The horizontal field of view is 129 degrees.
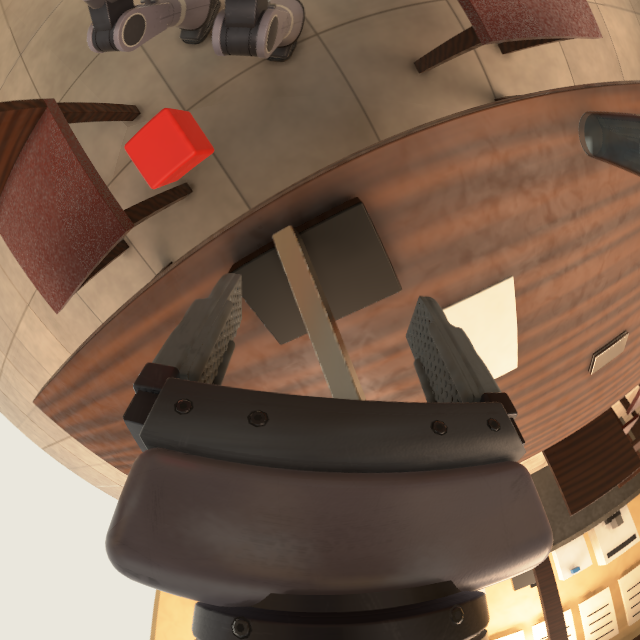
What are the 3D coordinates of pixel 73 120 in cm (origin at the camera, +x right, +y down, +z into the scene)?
(-64.5, -52.2, 41.0)

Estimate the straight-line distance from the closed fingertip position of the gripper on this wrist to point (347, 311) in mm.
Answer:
109

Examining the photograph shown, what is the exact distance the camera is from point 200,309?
0.357 ft

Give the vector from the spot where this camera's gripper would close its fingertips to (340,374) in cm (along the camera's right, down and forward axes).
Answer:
(0.8, 4.3, 3.0)

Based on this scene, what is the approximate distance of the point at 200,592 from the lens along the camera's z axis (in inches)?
1.09

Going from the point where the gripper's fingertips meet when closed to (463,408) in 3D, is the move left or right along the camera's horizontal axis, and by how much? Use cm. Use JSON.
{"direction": "right", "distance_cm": 3.4}

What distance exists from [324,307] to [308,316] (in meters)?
0.013

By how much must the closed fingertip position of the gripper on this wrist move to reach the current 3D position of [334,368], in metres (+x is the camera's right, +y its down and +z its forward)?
(0.005, 0.039, 0.032)

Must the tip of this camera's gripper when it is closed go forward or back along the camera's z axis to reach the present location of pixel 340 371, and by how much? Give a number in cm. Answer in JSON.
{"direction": "forward", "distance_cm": 3.0}

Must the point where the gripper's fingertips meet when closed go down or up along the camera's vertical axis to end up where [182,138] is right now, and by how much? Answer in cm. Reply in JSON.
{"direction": "up", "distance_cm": 6.2}

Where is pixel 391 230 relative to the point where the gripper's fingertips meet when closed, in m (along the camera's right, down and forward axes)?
(0.059, -0.074, 0.090)

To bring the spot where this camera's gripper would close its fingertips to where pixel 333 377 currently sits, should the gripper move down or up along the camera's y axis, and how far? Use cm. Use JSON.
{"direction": "down", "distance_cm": 4.5}

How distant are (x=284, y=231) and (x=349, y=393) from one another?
126mm

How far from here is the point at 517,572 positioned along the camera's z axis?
0.031 metres

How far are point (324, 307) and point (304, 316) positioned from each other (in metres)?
0.015

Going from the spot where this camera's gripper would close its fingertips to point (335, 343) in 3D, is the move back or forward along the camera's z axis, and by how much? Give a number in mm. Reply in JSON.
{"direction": "forward", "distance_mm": 33}

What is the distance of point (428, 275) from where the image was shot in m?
0.270

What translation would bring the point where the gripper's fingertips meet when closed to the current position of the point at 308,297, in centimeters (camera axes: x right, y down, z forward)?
(-1.3, -0.8, 4.2)

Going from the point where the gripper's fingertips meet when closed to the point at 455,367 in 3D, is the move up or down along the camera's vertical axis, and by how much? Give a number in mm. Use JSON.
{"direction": "down", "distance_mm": 25}

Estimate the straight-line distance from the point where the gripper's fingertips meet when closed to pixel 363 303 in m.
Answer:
0.108
